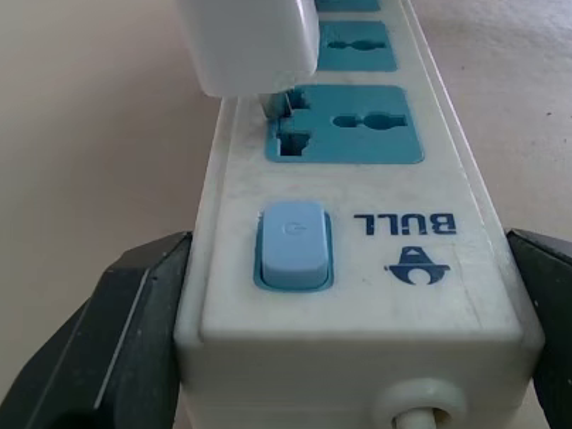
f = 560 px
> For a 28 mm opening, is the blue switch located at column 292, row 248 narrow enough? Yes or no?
yes
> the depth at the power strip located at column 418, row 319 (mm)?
86
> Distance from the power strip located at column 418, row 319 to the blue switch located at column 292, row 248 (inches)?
0.9
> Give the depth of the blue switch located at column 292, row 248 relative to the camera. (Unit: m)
0.093
